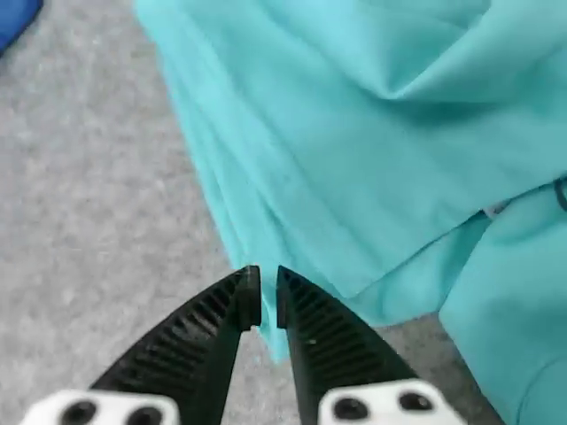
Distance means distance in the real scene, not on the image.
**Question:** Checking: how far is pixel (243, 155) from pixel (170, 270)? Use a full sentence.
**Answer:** The vector from pixel (243, 155) to pixel (170, 270) has a length of 2.3 inches.

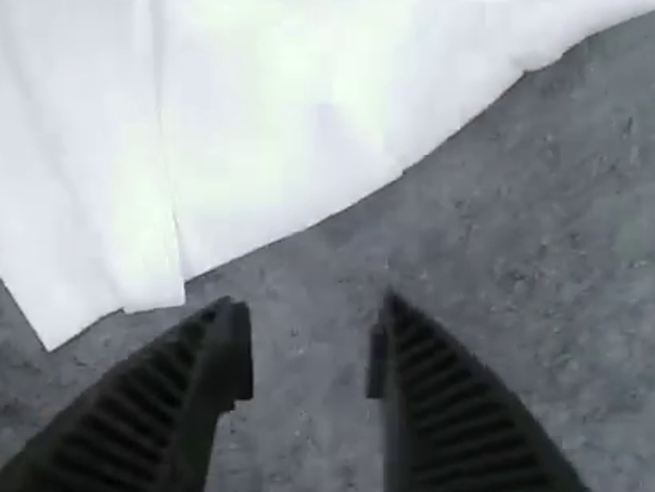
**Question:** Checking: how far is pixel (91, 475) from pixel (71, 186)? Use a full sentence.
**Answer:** The vector from pixel (91, 475) to pixel (71, 186) has a length of 4.4 inches.

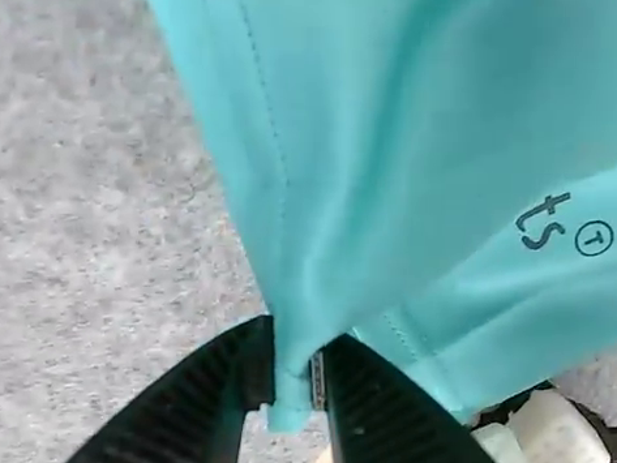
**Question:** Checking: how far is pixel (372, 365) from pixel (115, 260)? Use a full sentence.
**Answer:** The vector from pixel (372, 365) to pixel (115, 260) has a length of 3.3 inches.

